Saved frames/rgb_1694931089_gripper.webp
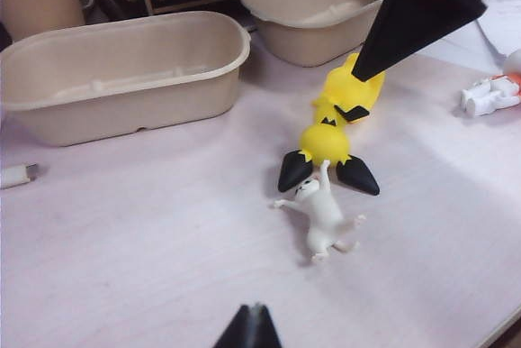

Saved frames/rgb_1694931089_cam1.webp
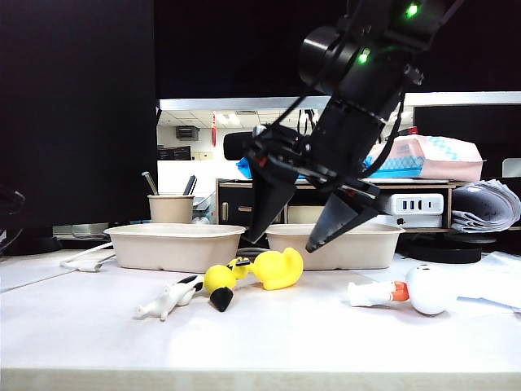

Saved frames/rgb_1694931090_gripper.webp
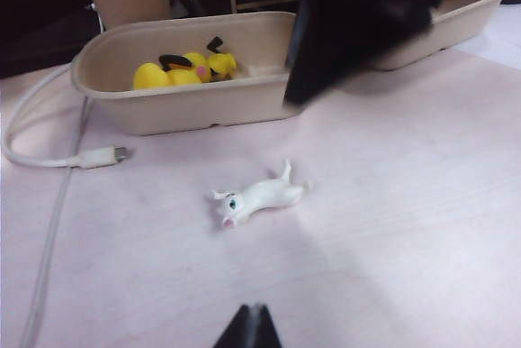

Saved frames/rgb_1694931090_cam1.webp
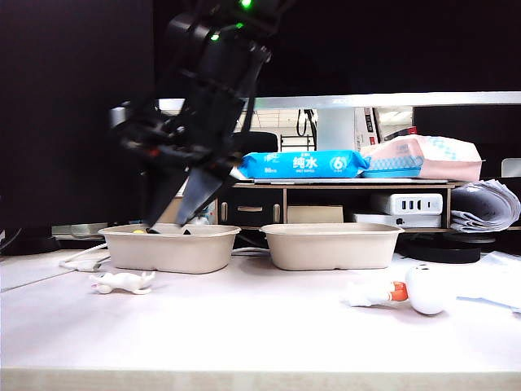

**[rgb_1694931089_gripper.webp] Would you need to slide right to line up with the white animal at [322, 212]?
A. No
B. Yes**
B.

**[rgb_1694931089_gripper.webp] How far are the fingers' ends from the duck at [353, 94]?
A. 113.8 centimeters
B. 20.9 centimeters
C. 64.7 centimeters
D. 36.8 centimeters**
B.

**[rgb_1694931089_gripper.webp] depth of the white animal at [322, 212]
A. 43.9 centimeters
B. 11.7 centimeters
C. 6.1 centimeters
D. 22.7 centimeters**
D.

